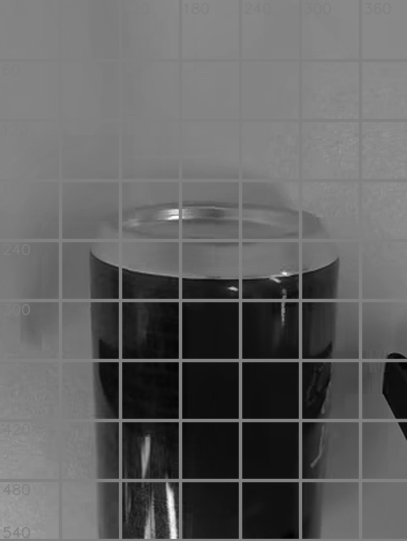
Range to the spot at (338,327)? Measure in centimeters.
14.4
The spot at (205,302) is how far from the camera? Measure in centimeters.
9.3
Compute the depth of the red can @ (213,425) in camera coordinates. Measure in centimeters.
10.0
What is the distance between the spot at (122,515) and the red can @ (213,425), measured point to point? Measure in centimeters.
3.2
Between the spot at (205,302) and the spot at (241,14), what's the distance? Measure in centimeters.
7.5
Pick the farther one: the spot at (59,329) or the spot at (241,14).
spot at (59,329)
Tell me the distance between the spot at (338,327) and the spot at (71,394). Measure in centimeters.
7.6
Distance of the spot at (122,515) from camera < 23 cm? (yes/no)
yes
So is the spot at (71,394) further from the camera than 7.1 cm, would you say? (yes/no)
yes
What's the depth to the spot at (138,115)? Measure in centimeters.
13.2
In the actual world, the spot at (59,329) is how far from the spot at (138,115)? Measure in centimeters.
6.2
